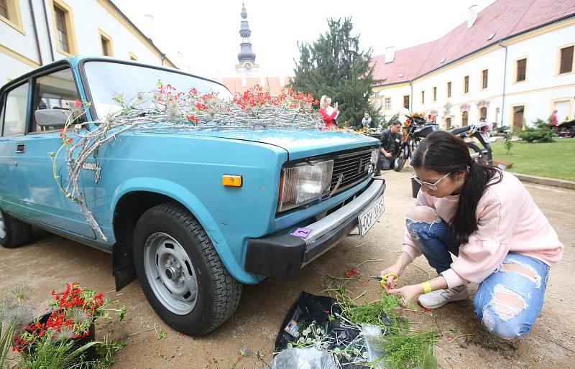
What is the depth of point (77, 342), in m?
1.511
